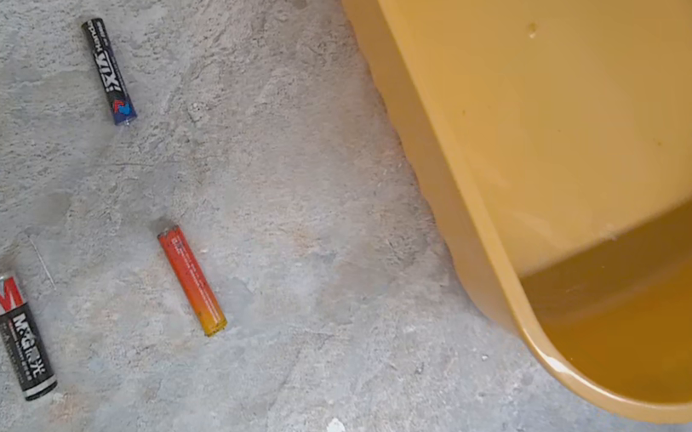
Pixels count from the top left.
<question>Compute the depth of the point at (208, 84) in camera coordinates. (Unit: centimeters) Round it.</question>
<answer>23</answer>
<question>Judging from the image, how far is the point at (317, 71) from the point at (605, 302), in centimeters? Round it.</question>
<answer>14</answer>
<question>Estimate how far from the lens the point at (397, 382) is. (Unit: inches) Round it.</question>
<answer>10</answer>
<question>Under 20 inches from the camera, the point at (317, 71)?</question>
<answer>yes</answer>
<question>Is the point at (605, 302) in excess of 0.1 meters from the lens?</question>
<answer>yes</answer>
